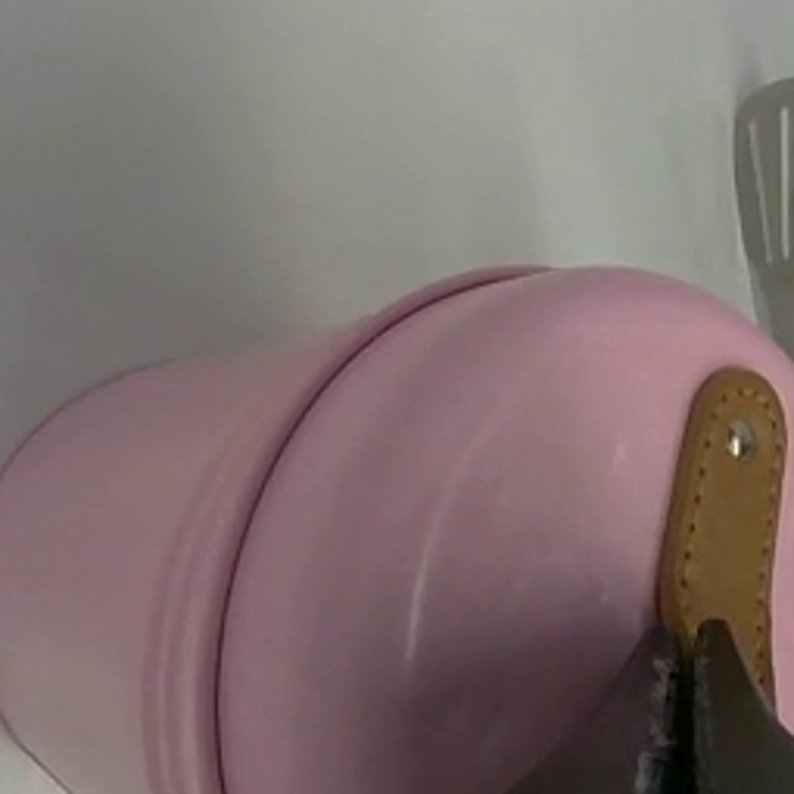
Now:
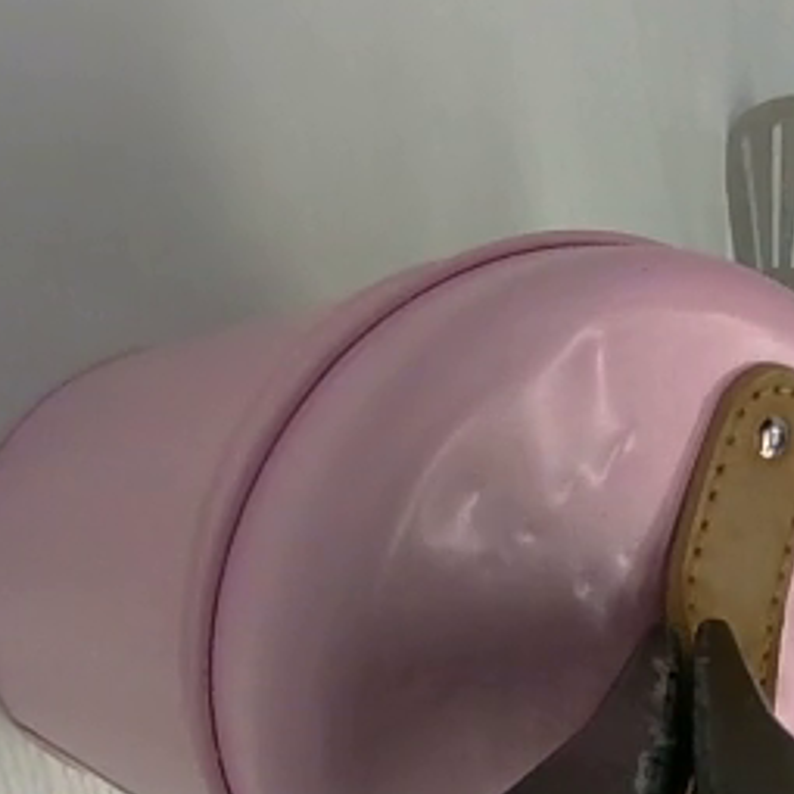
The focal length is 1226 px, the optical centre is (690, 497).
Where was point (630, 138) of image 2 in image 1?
[630, 130]
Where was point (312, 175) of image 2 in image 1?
[293, 190]
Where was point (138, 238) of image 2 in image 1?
[111, 266]
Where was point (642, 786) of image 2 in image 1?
on the gripper
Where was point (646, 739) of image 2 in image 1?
on the gripper
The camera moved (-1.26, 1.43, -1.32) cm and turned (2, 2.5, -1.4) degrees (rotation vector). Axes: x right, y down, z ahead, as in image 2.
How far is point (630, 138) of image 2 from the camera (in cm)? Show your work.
Same point in image 1: (630, 130)
Lens distortion: small
Corrected for the turn = (630, 130) rotated by (-2, -2.5, 1.4) degrees = (585, 173)
Disparity in x = 585 - 630 = -45 px
Pixels from centre = 585 - 690 = -105 px
Depth = (focal length * move right - pixels from centre * move ahead) / disparity = (1226 * (-1.26) - (-105) * (-1.32)) / (-45) = (-1544.76 - 138.6) / (-45) = -1683.36 / (-45) = 37.4 cm
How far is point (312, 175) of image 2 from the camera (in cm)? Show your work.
Same point in image 1: (293, 190)
Lens distortion: small
Corrected for the turn = (293, 190) rotated by (-2, -2.5, 1.4) degrees = (244, 221)
Disparity in x = 244 - 312 = -68 px
Pixels from centre = 244 - 690 = -446 px
Depth = (focal length * move right - pixels from centre * move ahead) / disparity = (1226 * (-1.26) - (-446) * (-1.32)) / (-68) = (-1544.76 - 588.72) / (-68) = -2133.48 / (-68) = 31.4 cm
